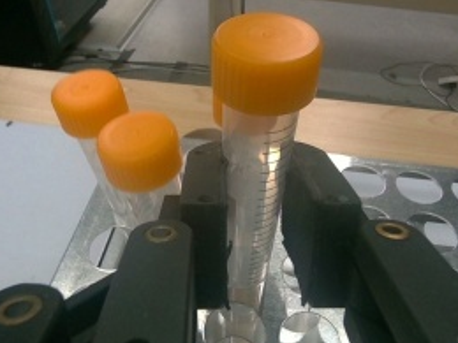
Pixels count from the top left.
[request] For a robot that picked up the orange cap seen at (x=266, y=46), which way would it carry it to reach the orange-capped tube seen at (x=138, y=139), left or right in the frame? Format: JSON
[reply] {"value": "left"}
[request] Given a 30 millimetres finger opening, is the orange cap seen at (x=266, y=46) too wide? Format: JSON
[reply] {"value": false}
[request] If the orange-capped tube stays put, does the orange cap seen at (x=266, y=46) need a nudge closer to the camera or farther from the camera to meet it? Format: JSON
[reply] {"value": "farther"}
